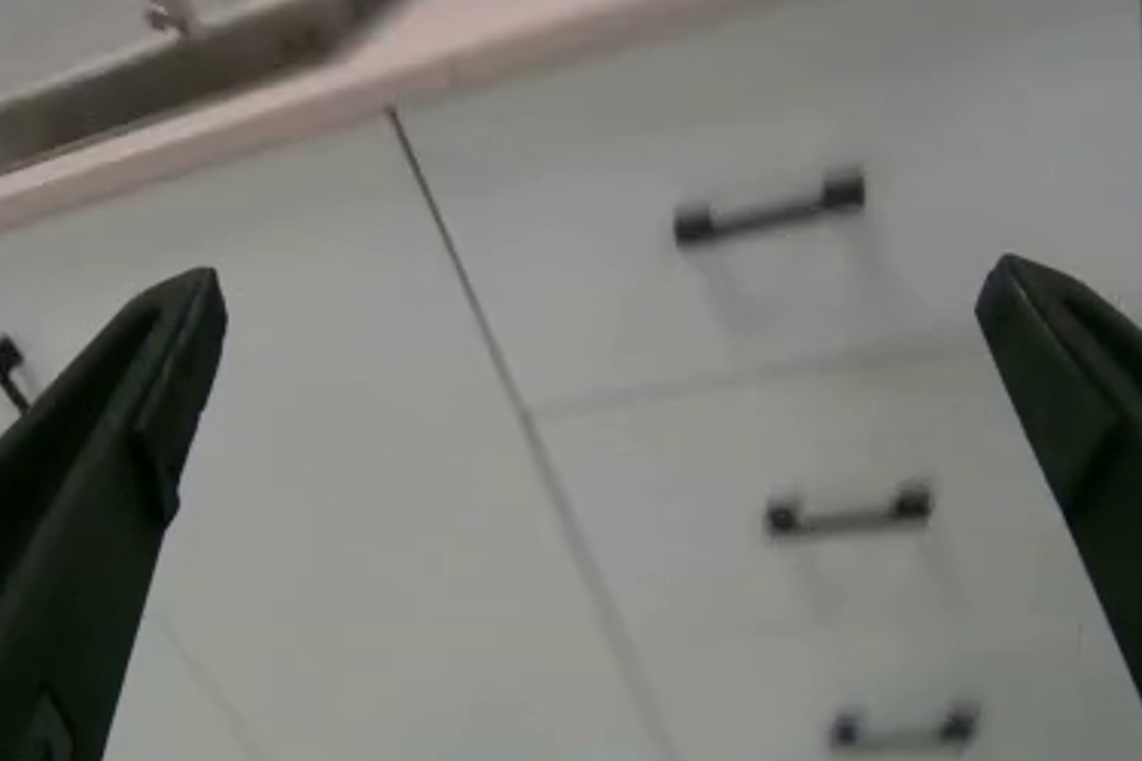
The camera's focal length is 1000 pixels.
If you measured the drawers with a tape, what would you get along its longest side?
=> 361 mm.
